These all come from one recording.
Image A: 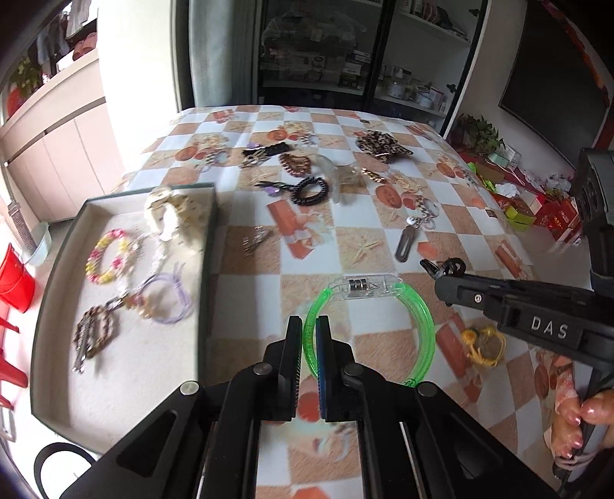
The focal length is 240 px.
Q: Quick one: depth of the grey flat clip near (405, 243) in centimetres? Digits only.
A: 27.3
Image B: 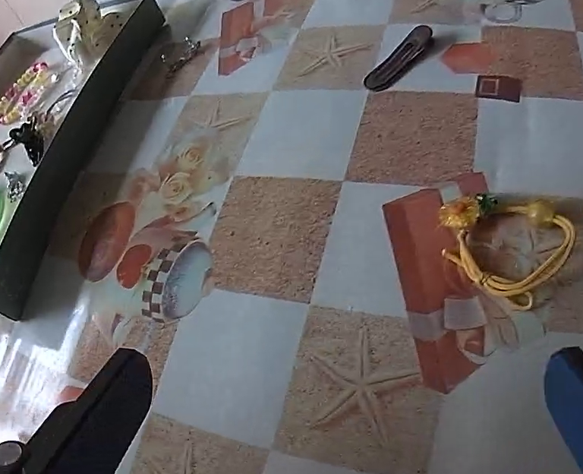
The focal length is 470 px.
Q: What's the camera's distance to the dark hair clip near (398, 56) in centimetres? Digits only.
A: 26.2
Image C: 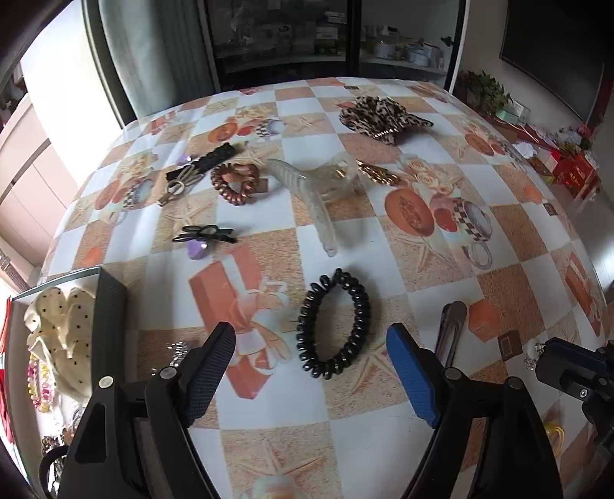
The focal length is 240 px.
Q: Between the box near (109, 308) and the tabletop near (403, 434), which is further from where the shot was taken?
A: box
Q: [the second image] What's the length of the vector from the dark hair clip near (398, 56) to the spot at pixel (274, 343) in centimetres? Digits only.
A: 18.2
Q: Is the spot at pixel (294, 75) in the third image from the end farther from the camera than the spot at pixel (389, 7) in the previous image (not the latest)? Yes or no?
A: Yes.
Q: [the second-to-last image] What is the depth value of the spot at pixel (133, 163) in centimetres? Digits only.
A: 29.4
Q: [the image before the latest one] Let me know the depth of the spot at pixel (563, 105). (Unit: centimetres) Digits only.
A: 21.2
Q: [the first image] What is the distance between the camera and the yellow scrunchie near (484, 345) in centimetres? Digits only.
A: 20.4
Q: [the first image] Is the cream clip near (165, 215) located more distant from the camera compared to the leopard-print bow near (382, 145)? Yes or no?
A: No.
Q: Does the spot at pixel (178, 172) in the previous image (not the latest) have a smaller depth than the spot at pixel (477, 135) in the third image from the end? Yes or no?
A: Yes.
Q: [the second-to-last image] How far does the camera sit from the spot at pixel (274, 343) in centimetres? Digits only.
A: 20.0
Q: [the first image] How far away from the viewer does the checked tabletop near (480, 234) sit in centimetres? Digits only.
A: 30.7
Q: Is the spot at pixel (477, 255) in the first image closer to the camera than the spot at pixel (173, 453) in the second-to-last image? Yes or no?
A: No.
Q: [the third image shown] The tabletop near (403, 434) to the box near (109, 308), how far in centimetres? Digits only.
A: 20.8
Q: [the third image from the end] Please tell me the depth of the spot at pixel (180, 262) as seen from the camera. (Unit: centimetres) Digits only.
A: 21.9
